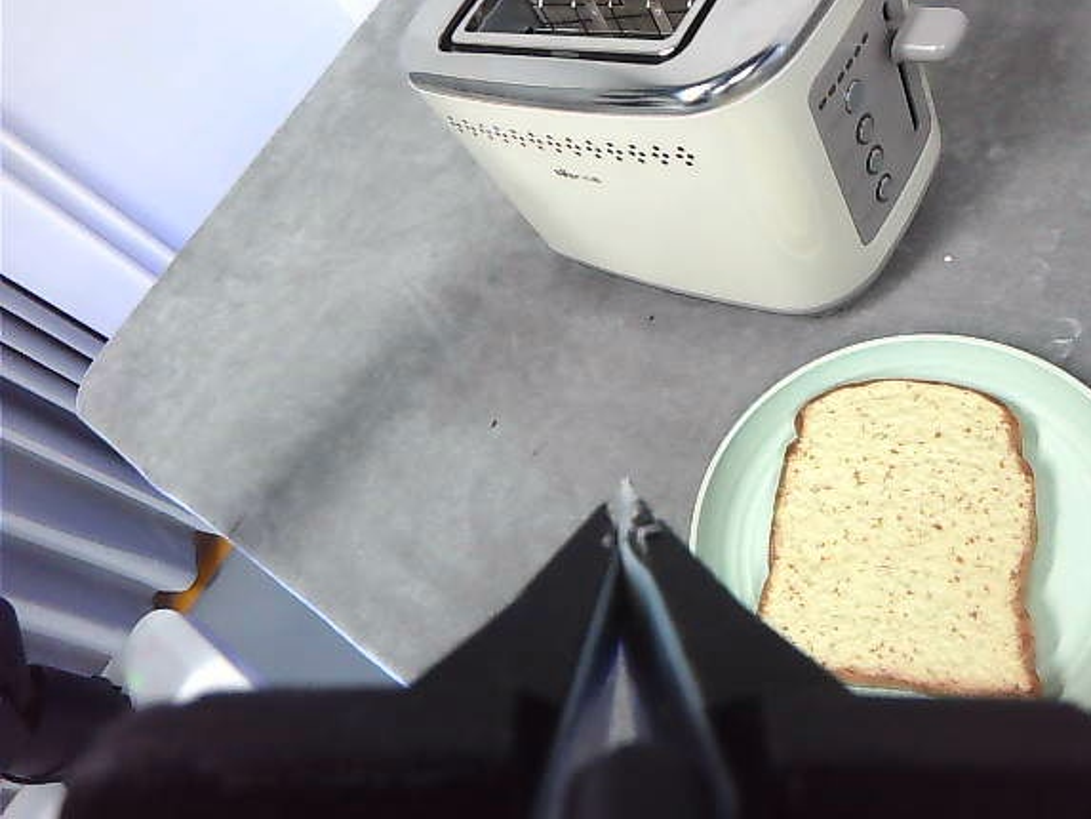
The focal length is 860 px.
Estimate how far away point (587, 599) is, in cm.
9.8
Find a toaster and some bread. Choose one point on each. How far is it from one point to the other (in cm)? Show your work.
Toaster: pixel (713, 128), depth: about 36.4 cm
Bread: pixel (903, 532), depth: about 38.2 cm
Difference across the image: about 19.5 cm
Depth difference = 38.2 - 36.4 = 1.8 cm
Total distance = sqrt(difference across the image^2 + depth difference^2) = sqrt(19.5^2 + 1.8^2) = 19.6 cm
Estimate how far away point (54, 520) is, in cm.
140.6
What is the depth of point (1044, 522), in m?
0.375
